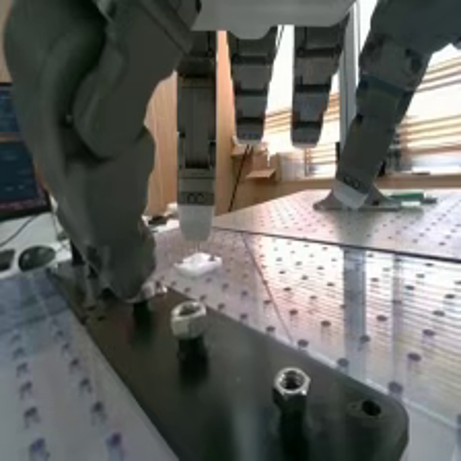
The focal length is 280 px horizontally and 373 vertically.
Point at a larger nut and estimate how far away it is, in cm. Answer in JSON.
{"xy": [190, 320], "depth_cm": 14.6}
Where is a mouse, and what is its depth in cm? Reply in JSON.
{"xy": [38, 256], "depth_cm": 66.0}
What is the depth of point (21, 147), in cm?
87.2
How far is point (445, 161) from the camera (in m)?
2.02
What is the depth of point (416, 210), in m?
0.41
